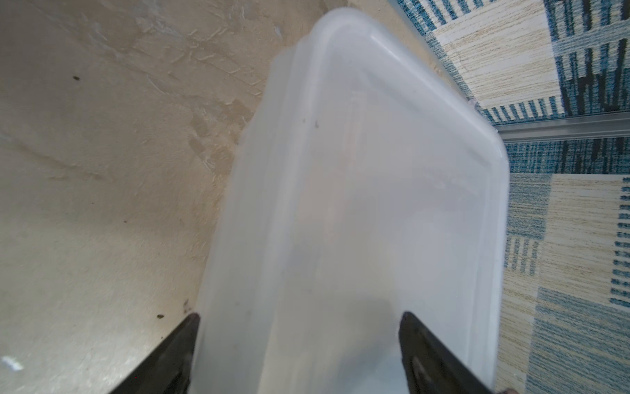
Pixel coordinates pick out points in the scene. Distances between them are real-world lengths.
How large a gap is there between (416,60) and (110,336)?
189mm

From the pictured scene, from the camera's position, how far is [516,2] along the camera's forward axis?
0.975 ft

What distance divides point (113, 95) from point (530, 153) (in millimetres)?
712

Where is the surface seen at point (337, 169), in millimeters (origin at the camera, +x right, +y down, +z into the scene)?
(8, -9, 85)

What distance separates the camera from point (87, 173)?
0.104 meters

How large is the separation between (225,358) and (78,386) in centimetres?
11.5

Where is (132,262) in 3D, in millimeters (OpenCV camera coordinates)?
(-96, 32, 118)

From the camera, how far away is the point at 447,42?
0.369 metres

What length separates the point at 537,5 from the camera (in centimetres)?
29.4

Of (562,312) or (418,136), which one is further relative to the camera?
(562,312)

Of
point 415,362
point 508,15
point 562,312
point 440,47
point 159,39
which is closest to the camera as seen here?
point 415,362

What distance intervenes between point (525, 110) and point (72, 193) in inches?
27.17

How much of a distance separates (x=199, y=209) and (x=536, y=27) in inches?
18.28

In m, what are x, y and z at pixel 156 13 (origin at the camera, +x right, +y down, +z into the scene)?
(-0.084, -0.091, 0.116)

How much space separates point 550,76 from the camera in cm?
40.0

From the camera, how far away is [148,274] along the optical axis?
12.3 cm

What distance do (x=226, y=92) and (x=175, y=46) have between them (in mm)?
33

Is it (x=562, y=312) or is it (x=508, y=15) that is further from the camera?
(x=562, y=312)

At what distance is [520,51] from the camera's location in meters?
0.366

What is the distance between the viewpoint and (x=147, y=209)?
0.396ft

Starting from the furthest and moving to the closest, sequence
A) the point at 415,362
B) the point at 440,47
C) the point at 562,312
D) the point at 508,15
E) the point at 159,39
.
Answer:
the point at 562,312 → the point at 440,47 → the point at 508,15 → the point at 159,39 → the point at 415,362

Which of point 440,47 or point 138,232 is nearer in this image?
point 138,232

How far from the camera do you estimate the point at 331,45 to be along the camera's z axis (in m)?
0.076
